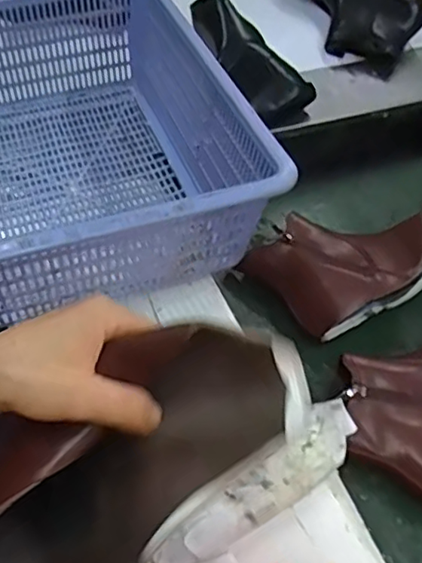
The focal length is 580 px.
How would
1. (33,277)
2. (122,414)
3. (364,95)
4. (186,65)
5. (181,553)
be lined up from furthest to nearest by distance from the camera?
(364,95)
(186,65)
(33,277)
(181,553)
(122,414)

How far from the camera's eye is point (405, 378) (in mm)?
599

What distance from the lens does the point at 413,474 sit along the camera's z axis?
54.5cm

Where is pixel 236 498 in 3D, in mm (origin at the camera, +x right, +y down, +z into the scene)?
(20, 179, 480)

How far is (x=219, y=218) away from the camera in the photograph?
21.93 inches

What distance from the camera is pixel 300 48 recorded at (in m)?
1.012

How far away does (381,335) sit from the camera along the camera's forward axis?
2.280 feet

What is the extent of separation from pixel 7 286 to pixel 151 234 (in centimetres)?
14.3

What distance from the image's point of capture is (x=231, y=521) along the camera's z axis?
1.542ft

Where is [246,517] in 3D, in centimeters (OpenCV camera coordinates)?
(2.8, 19.3, 47.8)

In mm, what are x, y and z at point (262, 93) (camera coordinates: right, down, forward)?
(71, -271, 848)

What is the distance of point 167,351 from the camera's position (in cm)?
33.4

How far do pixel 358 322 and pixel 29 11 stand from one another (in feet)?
1.937

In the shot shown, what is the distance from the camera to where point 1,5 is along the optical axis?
0.742 meters

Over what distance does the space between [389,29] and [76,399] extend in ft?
3.069

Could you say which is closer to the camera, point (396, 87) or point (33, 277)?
point (33, 277)

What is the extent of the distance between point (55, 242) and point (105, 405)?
0.202 metres

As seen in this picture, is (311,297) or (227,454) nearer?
(227,454)

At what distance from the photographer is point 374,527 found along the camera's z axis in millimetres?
541

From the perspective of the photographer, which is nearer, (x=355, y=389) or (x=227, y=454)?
(x=227, y=454)

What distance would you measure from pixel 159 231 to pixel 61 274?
0.335 ft

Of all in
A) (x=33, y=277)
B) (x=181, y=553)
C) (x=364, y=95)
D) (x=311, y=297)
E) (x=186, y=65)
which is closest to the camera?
(x=181, y=553)

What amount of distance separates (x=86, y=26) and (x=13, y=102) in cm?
15.0
